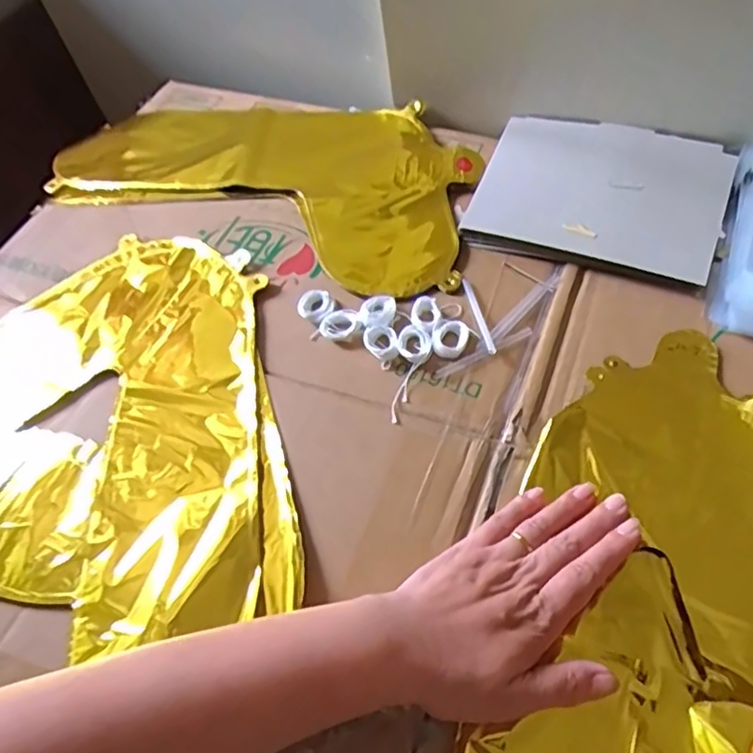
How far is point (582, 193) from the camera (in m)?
0.514
